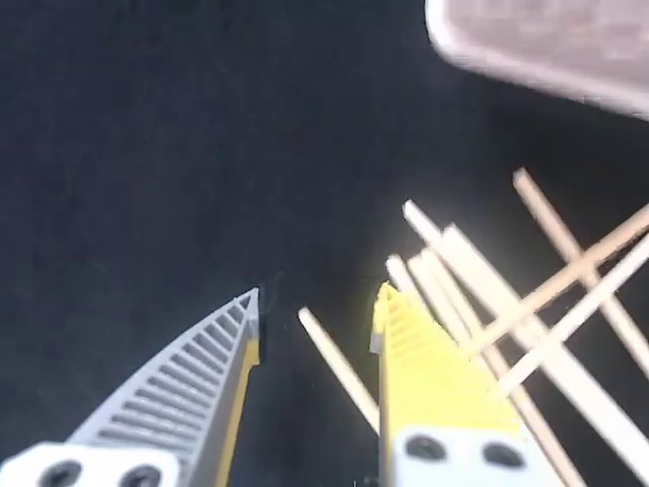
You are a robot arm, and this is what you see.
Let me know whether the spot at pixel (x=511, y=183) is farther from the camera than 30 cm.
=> no
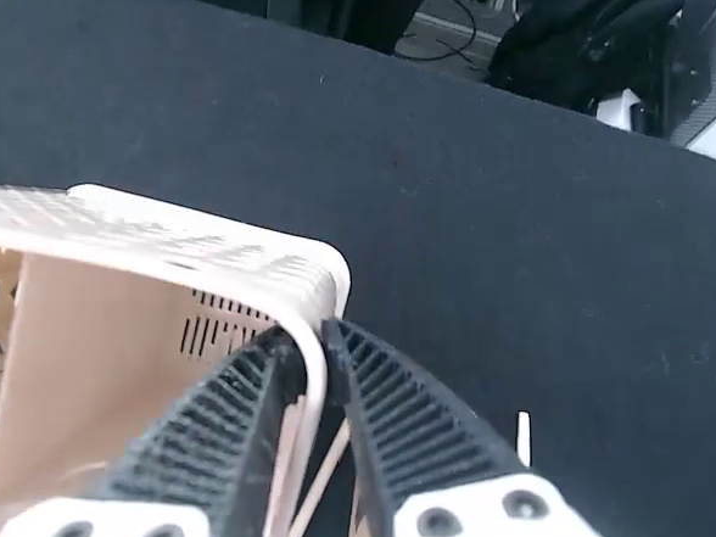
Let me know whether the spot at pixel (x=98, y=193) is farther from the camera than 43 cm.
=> no
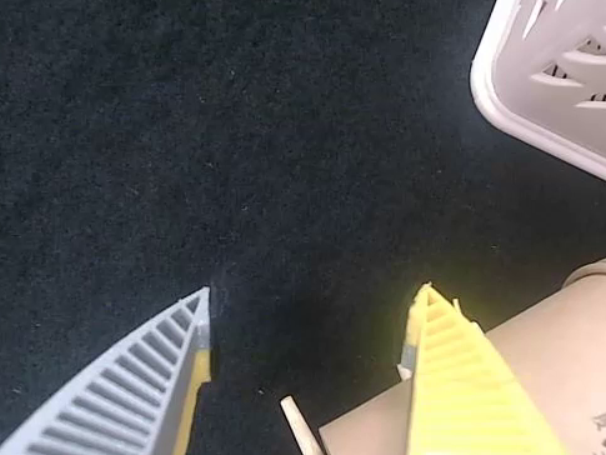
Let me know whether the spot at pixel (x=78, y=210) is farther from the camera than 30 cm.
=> no
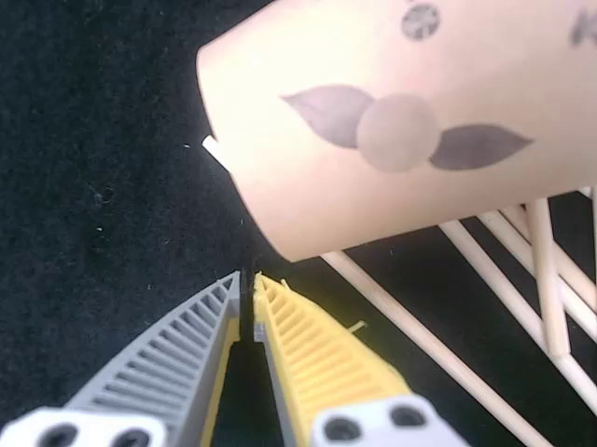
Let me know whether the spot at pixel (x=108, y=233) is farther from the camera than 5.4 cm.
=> yes
